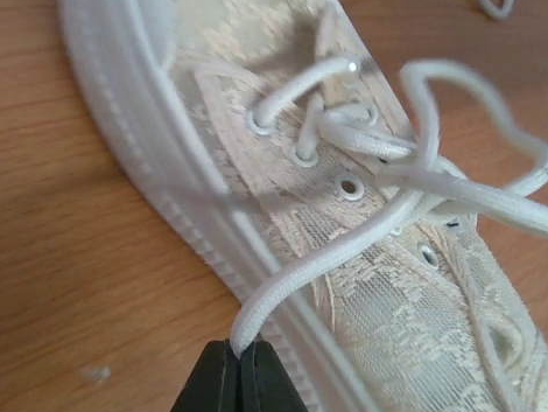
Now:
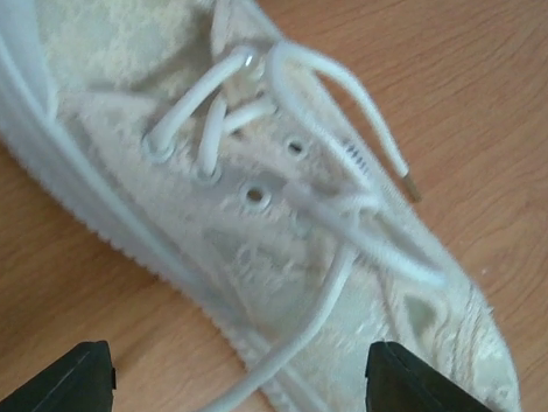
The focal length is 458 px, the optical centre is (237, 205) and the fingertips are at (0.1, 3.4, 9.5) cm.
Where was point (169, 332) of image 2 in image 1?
[206, 336]
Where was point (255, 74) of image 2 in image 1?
[350, 84]
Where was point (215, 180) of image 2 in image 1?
[312, 163]
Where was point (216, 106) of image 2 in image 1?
[316, 100]
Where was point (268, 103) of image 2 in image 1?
[363, 109]
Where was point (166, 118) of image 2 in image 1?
[273, 96]
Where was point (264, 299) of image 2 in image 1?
[350, 288]
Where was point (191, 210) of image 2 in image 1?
[287, 186]
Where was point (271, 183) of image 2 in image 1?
[364, 178]
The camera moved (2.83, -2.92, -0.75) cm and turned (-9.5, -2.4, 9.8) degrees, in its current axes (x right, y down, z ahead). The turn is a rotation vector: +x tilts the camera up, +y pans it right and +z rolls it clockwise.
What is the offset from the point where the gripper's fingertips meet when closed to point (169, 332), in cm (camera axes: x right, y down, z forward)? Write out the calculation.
Match in image 1: (206, 336)
Lens distortion: small
Corrected for the turn = (206, 336) rotated by (9.5, 2.4, -9.8) degrees = (241, 259)
Parallax in y = 259 - 332 = -73 px
Pixels from centre = 259 - 205 = 54 px
Depth = (focal length · move down - pixels from centre · move ahead) / parallax = (458 · (-2.92) - 54 · (-0.75)) / (-73) = (-1337.36 - (-40.5)) / (-73) = -1296.86 / (-73) = 17.8 cm
Right of the camera = (x - centre x) · depth / focal length = (169 - 237) · 17.8 / 458 = -2.6 cm
Down from the camera = (y - centre y) · depth / focal length = (332 - 205) · 17.8 / 458 = 4.9 cm
From the fingertips = (right, down, depth) - fingertips = (-2.6, 4.9, 17.8) - (0.1, 3.4, 9.5) = (-2.7, 1.5, 8.3) cm
Between the fingers? no
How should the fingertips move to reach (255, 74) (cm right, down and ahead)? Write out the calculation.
Match in image 1: (350, 84)
Lens distortion: small
Corrected for the turn = (350, 84) rotated by (9.5, 2.4, -9.8) degrees = (348, -24)
Parallax in y = -24 - 74 = -98 px
Pixels from centre = -24 - 205 = -229 px
Depth = (focal length · move down - pixels from centre · move ahead) / parallax = (458 · (-2.92) - (-229) · (-0.75)) / (-98) = (-1337.36 - 171.75) / (-98) = -1509.11 / (-98) = 15.4 cm
Right of the camera = (x - centre x) · depth / focal length = (255 - 237) · 15.4 / 458 = 0.6 cm
Down from the camera = (y - centre y) · depth / focal length = (74 - 205) · 15.4 / 458 = -4.4 cm
From the fingertips = (right, down, depth) - fingertips = (0.6, -4.4, 15.4) - (0.1, 3.4, 9.5) = (0.5, -7.8, 5.9) cm
Between the fingers? no
